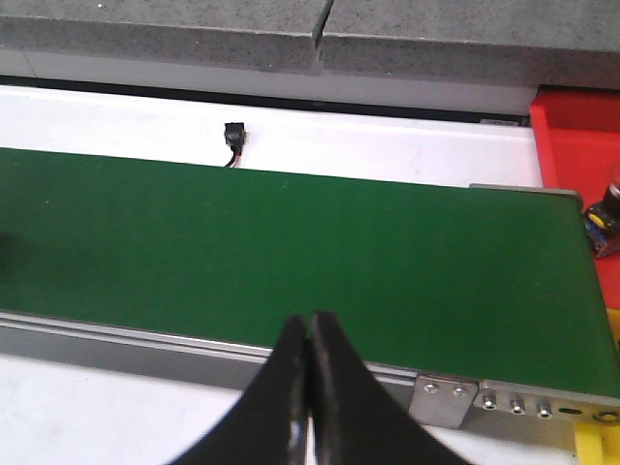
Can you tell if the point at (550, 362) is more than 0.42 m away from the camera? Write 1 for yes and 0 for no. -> 0
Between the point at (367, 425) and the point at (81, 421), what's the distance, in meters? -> The point at (367, 425) and the point at (81, 421) are 0.325 m apart.
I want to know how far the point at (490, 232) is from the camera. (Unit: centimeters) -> The camera sees the point at (490, 232) at a depth of 32.7 cm.
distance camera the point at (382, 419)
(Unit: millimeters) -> In camera coordinates, the point at (382, 419) has a depth of 70 mm.
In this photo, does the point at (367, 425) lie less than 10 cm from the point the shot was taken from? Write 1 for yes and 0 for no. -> 1
